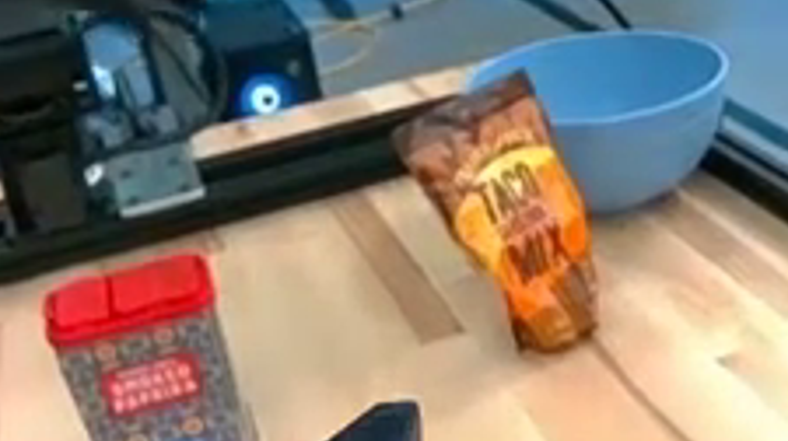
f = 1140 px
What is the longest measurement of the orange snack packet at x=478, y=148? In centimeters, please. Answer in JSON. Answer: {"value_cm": 12.2}
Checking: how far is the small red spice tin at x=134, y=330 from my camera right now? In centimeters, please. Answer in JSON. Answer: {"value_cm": 44.5}
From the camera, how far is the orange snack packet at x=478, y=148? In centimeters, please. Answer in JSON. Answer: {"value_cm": 51.0}
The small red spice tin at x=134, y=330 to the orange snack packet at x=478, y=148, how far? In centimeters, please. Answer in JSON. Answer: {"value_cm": 16.6}
